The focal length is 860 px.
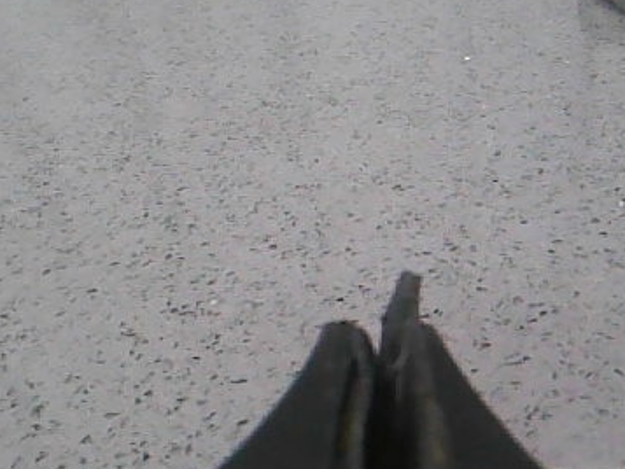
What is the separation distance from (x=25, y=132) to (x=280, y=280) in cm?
17.1

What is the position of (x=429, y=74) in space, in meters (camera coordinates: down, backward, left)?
(-0.071, -0.373, -0.052)

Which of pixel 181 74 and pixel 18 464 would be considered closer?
pixel 18 464

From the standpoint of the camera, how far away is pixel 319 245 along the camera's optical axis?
0.877 feet

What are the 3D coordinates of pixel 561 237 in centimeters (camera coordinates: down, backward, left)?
(0.1, -25.3, -7.5)

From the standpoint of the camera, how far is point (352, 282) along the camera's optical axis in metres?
0.248

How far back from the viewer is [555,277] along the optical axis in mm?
237

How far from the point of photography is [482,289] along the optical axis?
237mm

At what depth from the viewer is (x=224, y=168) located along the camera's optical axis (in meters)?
0.319

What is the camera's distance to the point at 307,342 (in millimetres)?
228

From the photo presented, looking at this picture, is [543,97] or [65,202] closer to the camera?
[65,202]

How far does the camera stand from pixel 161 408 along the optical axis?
21.5 centimetres

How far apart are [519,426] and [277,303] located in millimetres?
80

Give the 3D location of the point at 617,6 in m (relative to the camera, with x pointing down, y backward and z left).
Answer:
(-0.116, -0.419, -0.154)

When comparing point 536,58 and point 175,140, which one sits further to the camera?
point 536,58

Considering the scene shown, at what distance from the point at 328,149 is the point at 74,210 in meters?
0.092

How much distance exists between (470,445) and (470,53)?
326 millimetres

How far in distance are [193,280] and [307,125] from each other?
0.107 metres

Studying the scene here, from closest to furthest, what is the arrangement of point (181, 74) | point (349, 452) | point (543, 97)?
point (349, 452), point (543, 97), point (181, 74)

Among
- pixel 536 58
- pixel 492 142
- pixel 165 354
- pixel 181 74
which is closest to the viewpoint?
pixel 165 354

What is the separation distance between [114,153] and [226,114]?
1.93 inches

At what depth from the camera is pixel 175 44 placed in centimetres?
44.6

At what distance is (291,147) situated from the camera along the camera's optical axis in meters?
0.327
